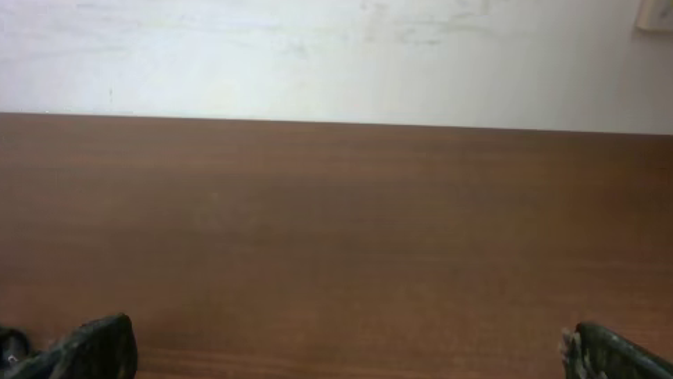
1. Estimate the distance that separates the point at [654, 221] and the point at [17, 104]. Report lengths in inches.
31.7 inches
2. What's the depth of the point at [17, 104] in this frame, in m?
0.646 metres
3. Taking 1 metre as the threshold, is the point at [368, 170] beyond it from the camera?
No
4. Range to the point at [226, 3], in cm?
55.6 centimetres
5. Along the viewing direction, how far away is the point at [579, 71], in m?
0.569 metres
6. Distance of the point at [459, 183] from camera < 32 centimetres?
No
